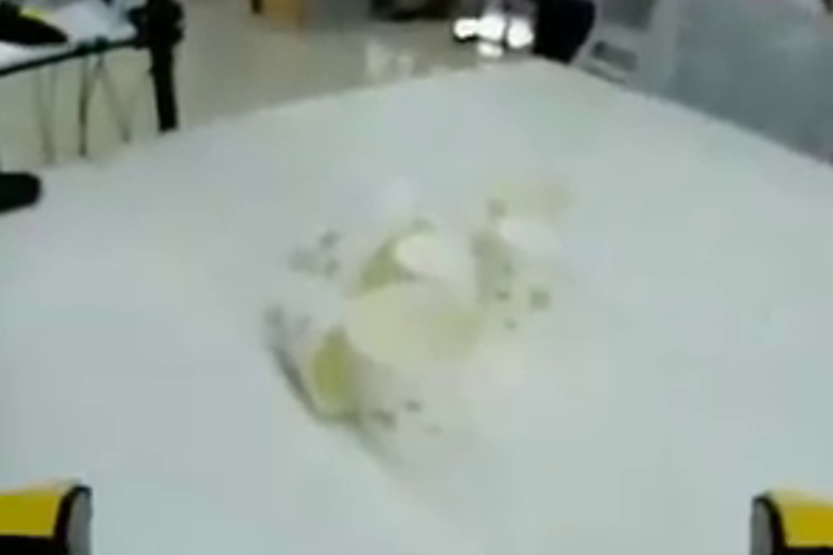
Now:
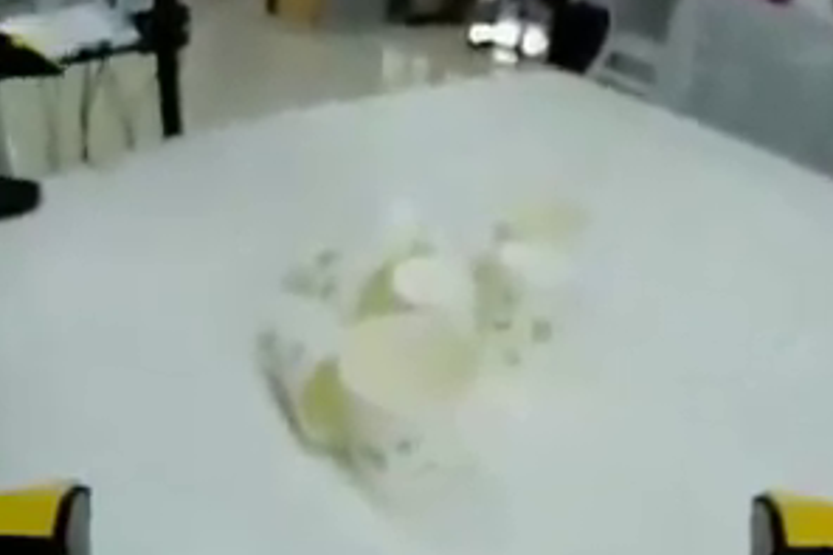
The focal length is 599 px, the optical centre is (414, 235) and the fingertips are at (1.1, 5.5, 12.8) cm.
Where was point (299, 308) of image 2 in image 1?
[304, 285]
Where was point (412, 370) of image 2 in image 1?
[418, 334]
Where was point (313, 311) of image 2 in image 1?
[318, 287]
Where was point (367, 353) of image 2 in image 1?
[374, 319]
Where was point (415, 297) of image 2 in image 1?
[417, 268]
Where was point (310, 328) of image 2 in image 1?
[316, 302]
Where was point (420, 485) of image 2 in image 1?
[427, 448]
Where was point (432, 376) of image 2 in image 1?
[437, 339]
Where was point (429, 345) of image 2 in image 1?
[433, 312]
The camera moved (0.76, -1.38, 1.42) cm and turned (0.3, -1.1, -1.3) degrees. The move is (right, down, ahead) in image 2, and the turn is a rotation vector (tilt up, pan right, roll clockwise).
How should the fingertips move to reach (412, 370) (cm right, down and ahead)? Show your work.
Same point in image 1: (418, 334)
Lens distortion: small
Without the rotation = (418, 334) rotated by (-0.3, 1.1, 1.3) degrees = (427, 337)
Disparity in y = 337 - 370 = -33 px
Pixels from centre = 337 - 235 = 102 px
Depth = (focal length * move down - pixels from centre * move ahead) / disparity = (599 * (-1.38) - 102 * 1.42) / (-33) = (-826.62 - 144.84) / (-33) = -971.46 / (-33) = 29.4 cm
Right of the camera ≈ -0.1 cm
Down from the camera ≈ 6.8 cm
From the fingertips = (right, down, depth) - fingertips = (-0.1, 6.8, 29.4) - (1.1, 5.5, 12.8) = (-1.2, 1.3, 16.6) cm
Would the fingertips close on that exact spot? no
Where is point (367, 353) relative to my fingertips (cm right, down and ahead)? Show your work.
Same point in image 1: (374, 319)
Lens distortion: small
Without the rotation = (374, 319) rotated by (-0.3, 1.1, 1.3) degrees = (384, 321)
Disparity in y = 321 - 353 = -32 px
Pixels from centre = 321 - 235 = 86 px
Depth = (focal length * move down - pixels from centre * move ahead) / disparity = (599 * (-1.38) - 86 * 1.42) / (-32) = (-826.62 - 122.12) / (-32) = -948.74 / (-32) = 29.6 cm
Right of the camera ≈ -2.4 cm
Down from the camera ≈ 6.0 cm
From the fingertips = (right, down, depth) - fingertips = (-2.4, 6.0, 29.6) - (1.1, 5.5, 12.8) = (-3.5, 0.5, 16.8) cm
Would the fingertips close on that exact spot? no
